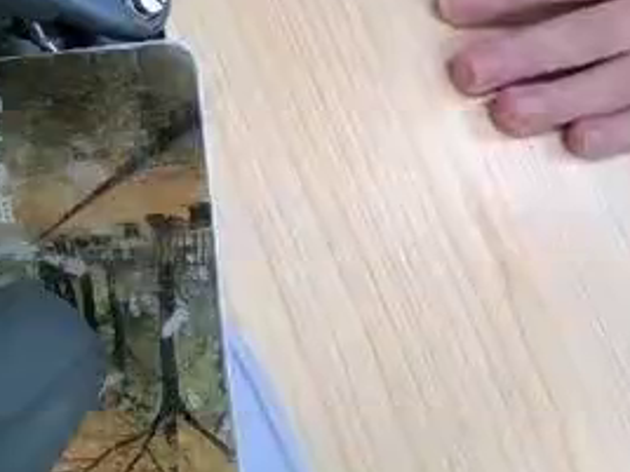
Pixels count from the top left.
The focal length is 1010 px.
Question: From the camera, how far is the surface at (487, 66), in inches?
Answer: Roughly 12.0 in.

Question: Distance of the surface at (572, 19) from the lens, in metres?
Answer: The depth is 0.317 m.

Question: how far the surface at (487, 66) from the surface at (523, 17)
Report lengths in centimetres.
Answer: About 2.8 cm apart.

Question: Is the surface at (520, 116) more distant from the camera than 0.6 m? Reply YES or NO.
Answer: NO

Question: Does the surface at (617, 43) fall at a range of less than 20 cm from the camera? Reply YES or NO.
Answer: NO

